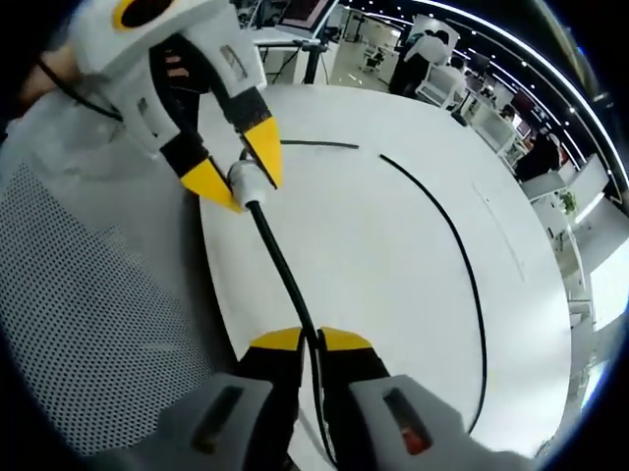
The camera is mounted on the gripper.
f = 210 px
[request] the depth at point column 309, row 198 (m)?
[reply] approximately 0.263 meters
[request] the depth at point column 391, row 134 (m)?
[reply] approximately 0.406 meters
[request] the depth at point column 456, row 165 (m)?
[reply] approximately 0.429 meters
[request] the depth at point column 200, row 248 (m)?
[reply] approximately 0.210 meters
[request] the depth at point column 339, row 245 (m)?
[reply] approximately 0.239 meters
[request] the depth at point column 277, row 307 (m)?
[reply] approximately 0.191 meters
